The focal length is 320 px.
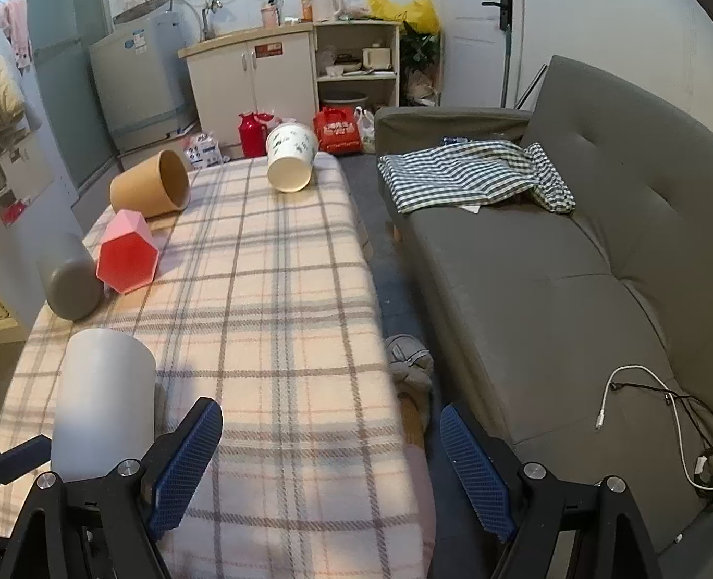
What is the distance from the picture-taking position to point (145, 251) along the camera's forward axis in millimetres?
260

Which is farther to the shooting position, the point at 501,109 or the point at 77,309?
the point at 501,109

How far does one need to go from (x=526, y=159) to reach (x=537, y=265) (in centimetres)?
43.8

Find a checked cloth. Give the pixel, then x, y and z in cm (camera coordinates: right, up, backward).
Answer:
(472, 171), at (31.2, 31.9, -78.3)

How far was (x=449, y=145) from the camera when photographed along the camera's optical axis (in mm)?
867

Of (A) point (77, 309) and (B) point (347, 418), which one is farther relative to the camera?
(A) point (77, 309)

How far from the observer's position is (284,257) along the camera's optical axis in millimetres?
296

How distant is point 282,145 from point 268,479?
0.36 metres

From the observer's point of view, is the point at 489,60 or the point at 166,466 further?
the point at 489,60

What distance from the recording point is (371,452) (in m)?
0.17

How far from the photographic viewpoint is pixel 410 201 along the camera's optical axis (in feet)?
2.44

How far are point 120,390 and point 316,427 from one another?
12.3cm

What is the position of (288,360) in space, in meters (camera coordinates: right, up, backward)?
(-0.048, -0.050, -0.219)

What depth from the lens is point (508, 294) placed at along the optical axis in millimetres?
539

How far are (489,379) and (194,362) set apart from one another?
0.39 m

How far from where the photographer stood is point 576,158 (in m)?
0.69

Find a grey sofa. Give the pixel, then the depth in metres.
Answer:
[593, 257], 0.625 metres

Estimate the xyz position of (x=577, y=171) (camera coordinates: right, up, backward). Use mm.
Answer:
(615, 340, -695)

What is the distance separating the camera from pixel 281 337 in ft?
0.76
